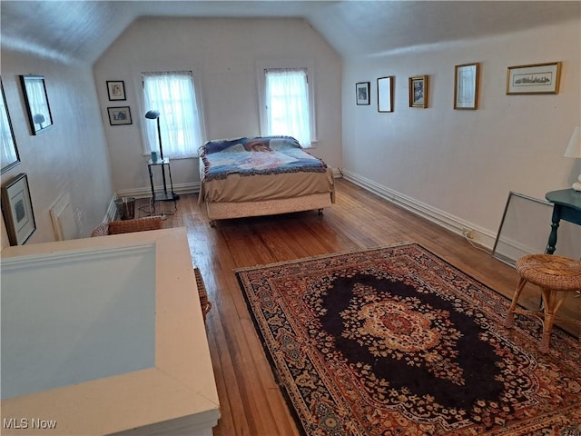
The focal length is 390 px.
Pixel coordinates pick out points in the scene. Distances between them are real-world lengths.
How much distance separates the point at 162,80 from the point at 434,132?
379 centimetres

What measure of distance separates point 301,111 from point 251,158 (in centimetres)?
172

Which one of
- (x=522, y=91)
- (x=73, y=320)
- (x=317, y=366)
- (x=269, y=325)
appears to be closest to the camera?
(x=73, y=320)

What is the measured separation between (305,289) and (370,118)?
11.2 ft

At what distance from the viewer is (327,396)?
78.1 inches

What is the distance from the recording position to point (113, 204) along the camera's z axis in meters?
5.20

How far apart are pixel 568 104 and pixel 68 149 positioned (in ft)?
12.6

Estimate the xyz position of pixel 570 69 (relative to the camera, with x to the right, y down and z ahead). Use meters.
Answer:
(1.96, -1.04, 2.74)

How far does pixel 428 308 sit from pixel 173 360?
2.11m

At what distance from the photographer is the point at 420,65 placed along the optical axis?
4.35 m

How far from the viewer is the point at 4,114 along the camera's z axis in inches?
75.5

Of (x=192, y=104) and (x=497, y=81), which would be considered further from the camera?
(x=192, y=104)

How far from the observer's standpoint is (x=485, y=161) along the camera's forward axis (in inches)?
142

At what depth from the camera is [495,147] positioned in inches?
137

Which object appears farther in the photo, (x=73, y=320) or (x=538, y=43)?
(x=538, y=43)

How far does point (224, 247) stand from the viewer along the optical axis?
12.9 feet

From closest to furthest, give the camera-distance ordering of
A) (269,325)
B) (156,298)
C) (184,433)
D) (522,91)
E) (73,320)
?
(184,433) → (156,298) → (73,320) → (269,325) → (522,91)

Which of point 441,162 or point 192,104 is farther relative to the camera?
point 192,104

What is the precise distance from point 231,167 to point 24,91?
2.31 metres

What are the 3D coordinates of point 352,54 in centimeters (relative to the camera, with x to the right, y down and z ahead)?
(93, -243, 585)

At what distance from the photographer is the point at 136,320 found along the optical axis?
1.74 meters

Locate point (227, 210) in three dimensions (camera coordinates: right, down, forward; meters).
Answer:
(-0.69, -0.08, 4.31)

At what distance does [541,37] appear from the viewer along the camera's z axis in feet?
9.57
